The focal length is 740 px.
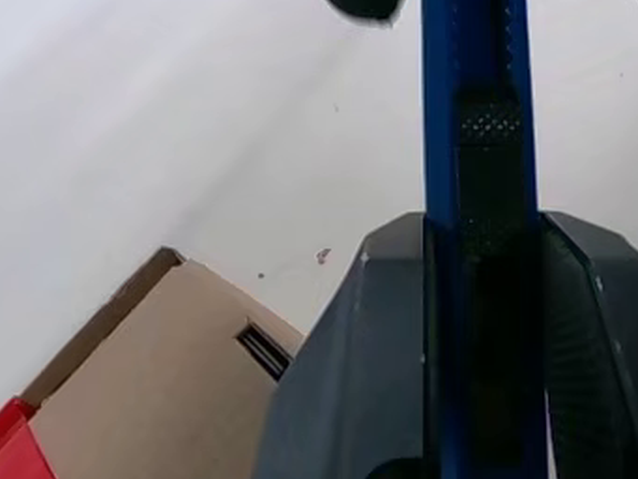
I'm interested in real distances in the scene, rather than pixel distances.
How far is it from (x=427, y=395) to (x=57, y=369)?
0.12 meters

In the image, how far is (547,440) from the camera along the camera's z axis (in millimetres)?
87

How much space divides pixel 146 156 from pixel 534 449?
266mm

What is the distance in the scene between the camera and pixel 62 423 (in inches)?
6.13

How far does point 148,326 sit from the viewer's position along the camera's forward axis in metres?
0.16

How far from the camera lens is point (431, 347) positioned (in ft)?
0.23

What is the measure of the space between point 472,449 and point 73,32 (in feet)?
1.35

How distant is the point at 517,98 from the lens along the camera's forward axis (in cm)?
9.7

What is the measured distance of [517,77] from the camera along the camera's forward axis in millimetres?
98

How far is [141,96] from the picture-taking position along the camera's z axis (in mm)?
359

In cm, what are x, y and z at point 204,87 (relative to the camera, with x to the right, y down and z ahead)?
(-4.9, -6.7, 33.2)

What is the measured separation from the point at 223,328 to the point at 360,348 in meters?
0.09

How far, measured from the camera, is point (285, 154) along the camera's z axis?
27.7 centimetres

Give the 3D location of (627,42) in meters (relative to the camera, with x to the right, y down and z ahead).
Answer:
(0.097, -0.062, 0.219)

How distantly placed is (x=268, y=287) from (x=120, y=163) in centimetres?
12.4

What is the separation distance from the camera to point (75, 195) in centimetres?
34.1

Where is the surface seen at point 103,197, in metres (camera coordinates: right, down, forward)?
(-0.089, -0.018, 0.328)

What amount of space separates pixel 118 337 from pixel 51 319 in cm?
15.5
